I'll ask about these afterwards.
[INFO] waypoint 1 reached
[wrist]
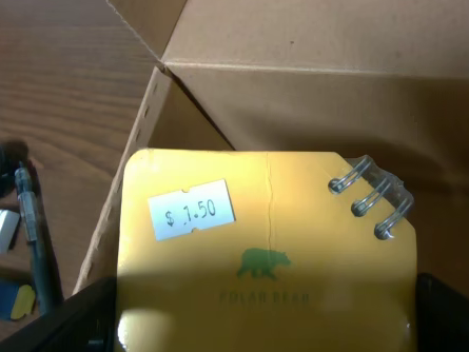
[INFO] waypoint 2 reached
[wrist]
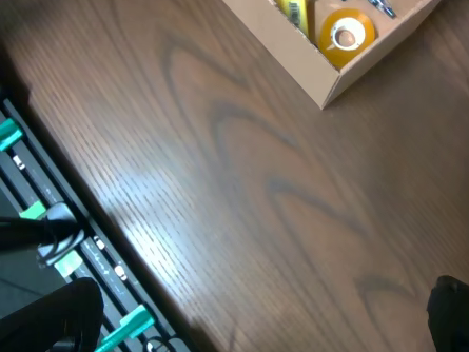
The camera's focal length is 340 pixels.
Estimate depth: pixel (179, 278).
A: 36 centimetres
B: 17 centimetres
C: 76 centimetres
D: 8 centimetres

A

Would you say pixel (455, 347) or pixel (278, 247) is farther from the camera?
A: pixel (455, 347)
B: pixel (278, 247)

B

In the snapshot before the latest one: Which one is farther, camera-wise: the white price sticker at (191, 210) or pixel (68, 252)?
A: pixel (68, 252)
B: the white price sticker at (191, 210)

A

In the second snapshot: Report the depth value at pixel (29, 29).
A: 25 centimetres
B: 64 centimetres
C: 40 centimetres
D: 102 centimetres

C

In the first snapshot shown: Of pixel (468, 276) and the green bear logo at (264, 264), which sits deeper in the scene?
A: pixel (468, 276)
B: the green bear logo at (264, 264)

A

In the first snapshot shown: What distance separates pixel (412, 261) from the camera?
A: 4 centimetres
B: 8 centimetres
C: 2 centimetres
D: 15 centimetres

B

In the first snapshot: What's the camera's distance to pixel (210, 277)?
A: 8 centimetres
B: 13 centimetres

A

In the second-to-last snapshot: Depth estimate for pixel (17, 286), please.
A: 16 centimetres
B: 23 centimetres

B

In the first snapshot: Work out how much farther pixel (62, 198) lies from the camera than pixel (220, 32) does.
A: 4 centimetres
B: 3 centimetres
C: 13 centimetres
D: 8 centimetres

C

